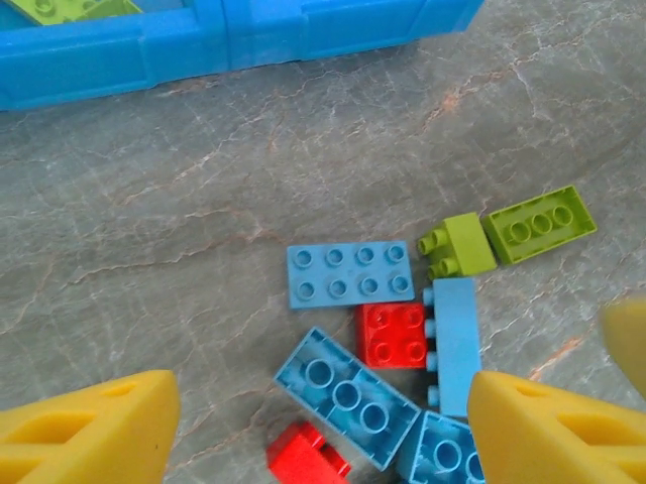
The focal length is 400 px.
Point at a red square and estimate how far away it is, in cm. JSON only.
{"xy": [395, 335], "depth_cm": 19.6}
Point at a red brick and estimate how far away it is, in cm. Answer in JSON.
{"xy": [306, 454], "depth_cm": 16.5}
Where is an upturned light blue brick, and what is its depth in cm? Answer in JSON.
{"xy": [348, 394], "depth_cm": 18.6}
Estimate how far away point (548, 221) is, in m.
0.236
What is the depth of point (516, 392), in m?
0.078
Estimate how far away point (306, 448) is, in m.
0.166
